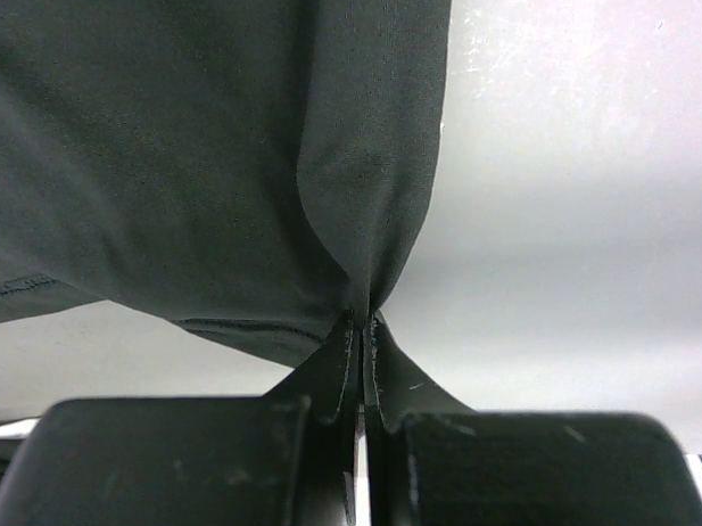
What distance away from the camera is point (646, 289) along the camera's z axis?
0.177 m

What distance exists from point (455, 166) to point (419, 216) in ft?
0.059

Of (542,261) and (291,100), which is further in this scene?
(542,261)

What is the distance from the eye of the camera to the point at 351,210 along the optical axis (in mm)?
126

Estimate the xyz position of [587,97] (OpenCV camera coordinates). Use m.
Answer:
(0.061, -0.043, 0.113)

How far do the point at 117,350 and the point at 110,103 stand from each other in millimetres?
127

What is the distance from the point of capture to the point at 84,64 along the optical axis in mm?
101

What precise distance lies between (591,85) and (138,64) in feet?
0.359

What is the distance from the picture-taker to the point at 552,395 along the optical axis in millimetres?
252

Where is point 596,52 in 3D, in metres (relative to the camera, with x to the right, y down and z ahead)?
(0.059, -0.050, 0.104)

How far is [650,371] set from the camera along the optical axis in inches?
9.19

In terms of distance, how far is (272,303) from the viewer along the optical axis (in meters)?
0.159

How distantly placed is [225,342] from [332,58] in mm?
129

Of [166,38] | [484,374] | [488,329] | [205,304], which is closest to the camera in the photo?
[166,38]

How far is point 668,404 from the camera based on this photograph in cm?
26.9

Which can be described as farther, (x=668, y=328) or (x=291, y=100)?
(x=668, y=328)

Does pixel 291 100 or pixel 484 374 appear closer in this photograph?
pixel 291 100

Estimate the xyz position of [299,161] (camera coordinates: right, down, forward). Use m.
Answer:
(-0.014, -0.027, 0.120)

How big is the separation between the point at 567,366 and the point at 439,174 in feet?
0.493

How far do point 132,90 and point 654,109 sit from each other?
5.24 inches

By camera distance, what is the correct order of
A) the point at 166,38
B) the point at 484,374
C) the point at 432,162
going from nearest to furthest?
the point at 166,38, the point at 432,162, the point at 484,374

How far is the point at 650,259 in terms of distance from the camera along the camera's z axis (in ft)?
0.533

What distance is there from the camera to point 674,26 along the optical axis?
3.93 inches
